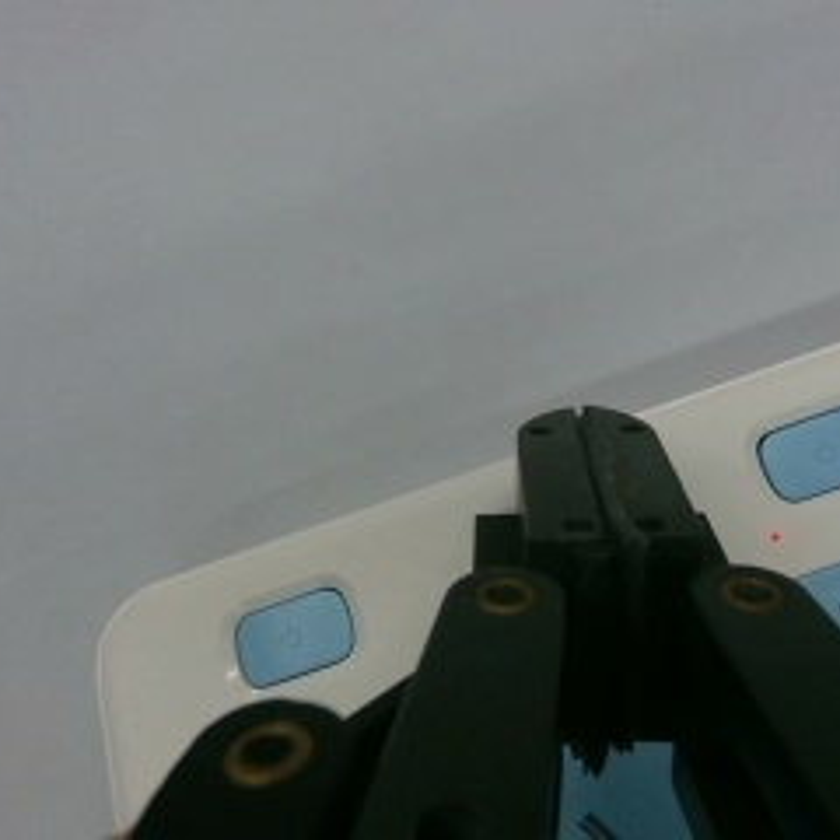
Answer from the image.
> How far into the scene is the blue switch at (292, 638), counting from the camera?
About 114 millimetres
> open gripper how much for the blue switch at (292, 638)?
About 11 millimetres
